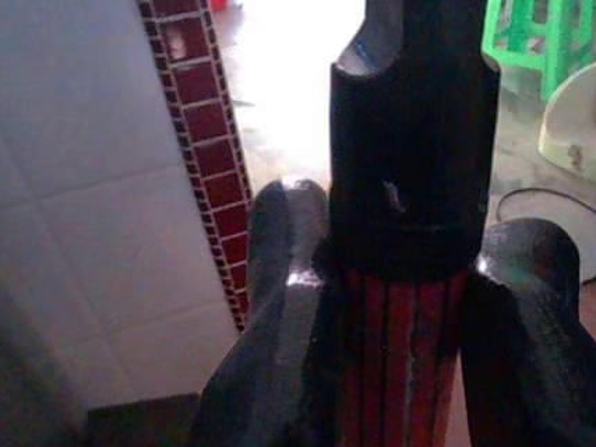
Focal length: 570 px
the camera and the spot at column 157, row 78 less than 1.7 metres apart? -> yes
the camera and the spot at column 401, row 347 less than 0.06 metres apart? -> no
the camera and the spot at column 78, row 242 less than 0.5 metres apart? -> no
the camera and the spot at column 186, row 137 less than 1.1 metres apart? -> yes
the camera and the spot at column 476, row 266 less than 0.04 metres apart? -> no
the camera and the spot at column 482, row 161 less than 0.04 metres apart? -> no
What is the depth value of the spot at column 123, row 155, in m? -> around 0.712 metres
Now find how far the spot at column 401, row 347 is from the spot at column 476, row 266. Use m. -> around 0.017 metres
